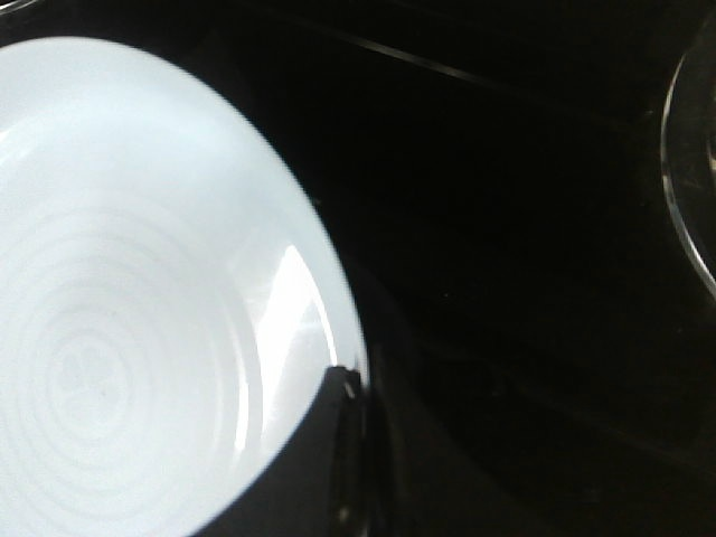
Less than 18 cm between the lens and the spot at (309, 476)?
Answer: Yes
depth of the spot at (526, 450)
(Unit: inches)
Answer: 7.4 in
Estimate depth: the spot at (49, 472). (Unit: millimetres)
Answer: 150 mm
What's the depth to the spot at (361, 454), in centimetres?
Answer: 8.6 cm
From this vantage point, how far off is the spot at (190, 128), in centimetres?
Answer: 14.0 cm
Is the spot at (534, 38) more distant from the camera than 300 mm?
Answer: No
